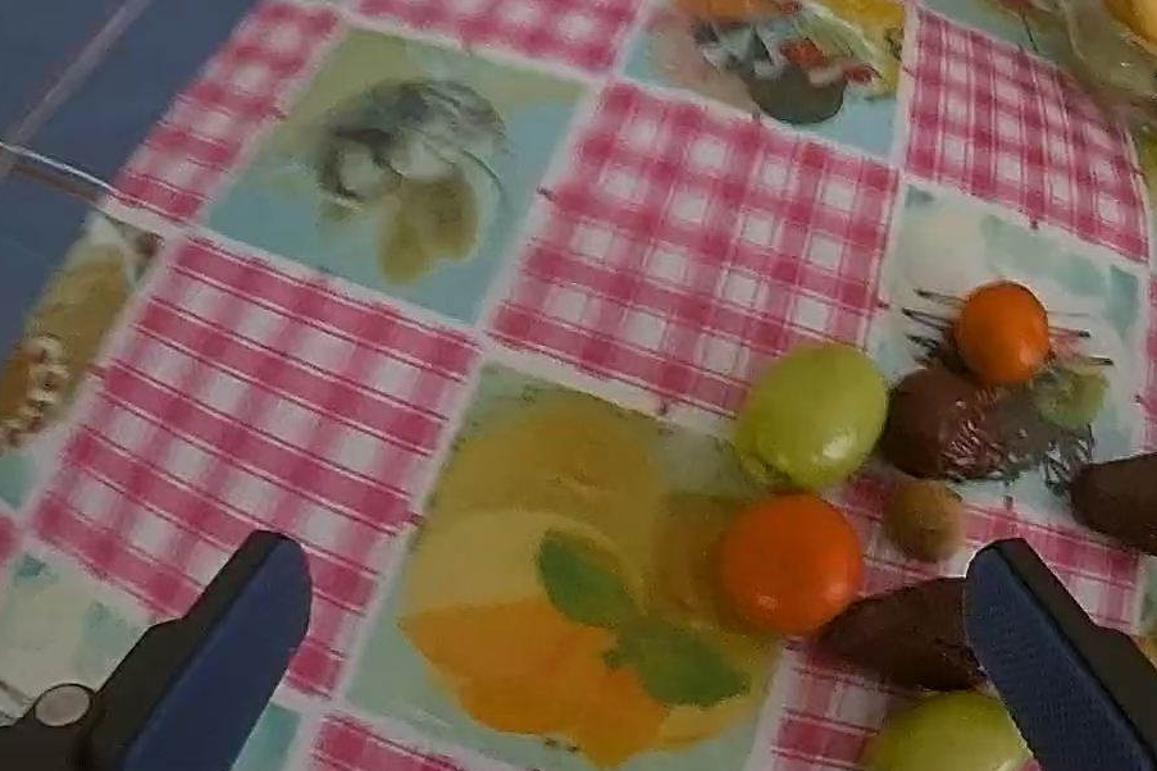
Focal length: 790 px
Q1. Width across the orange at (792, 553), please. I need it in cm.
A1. About 3.9 cm.

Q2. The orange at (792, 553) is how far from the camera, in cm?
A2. About 19.6 cm.

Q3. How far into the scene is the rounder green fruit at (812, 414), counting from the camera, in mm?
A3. About 213 mm.

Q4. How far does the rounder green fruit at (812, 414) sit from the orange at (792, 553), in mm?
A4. About 40 mm.

